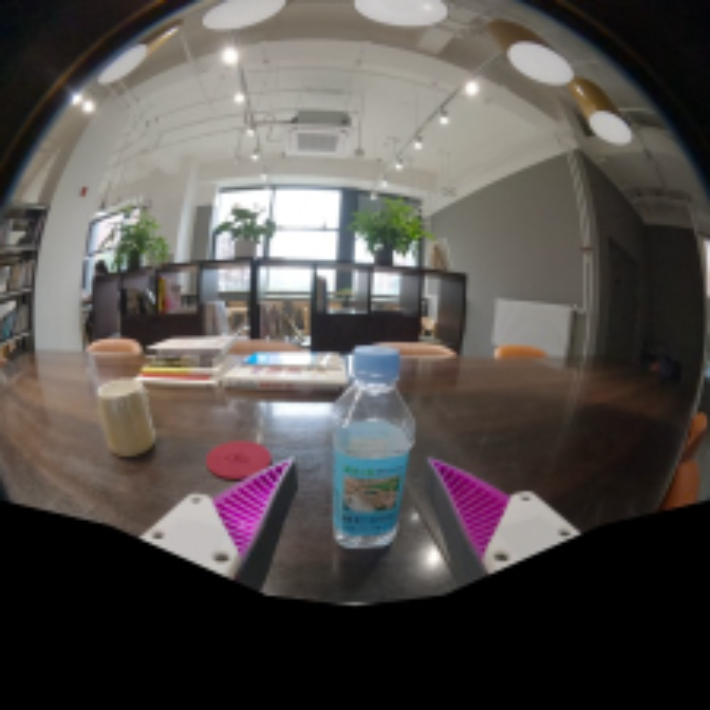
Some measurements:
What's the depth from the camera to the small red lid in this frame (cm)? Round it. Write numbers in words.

thirty-two centimetres

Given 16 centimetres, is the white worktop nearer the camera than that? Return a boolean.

not in this picture

